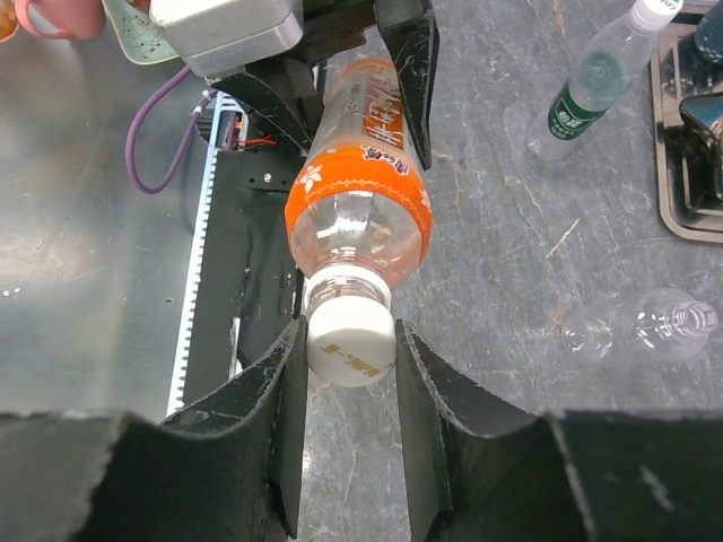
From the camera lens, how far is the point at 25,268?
0.514m

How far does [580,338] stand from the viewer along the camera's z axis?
1.671ft

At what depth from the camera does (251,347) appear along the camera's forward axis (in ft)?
1.633

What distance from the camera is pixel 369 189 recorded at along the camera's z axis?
0.549 ft

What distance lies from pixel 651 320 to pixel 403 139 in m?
0.299

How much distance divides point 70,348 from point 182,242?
170 millimetres

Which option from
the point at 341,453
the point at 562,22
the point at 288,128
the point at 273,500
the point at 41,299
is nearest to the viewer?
the point at 273,500

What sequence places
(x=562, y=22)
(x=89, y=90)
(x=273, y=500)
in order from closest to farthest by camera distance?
1. (x=273, y=500)
2. (x=89, y=90)
3. (x=562, y=22)

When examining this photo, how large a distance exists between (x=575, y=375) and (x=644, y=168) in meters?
0.286

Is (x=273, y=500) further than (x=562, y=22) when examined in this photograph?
No

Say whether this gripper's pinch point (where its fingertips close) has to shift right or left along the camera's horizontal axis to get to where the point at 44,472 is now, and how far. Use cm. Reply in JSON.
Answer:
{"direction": "left", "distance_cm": 2.1}

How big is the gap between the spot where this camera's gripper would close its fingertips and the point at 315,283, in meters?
0.023

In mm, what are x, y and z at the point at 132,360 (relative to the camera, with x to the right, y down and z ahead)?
(-254, 100, 492)

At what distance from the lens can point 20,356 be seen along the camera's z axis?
1.608ft

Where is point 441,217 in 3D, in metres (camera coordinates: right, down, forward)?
(0.100, -0.067, 0.542)

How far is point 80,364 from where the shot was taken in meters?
0.490

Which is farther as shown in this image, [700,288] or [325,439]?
[700,288]

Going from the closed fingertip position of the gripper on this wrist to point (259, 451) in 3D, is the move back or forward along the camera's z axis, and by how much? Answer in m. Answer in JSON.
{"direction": "back", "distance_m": 0.081}

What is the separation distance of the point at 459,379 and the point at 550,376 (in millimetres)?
458

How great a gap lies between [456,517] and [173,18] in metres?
0.146

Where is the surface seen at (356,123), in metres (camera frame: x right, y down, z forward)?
(-0.001, -0.067, 0.199)

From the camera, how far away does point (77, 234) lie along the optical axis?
0.526m

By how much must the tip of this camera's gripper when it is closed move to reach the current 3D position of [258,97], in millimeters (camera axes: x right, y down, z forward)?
(-47, -105, 65)

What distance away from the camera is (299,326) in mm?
138

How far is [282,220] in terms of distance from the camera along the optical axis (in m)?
0.535

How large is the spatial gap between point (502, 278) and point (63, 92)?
1.994ft

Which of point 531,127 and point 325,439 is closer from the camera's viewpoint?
point 325,439
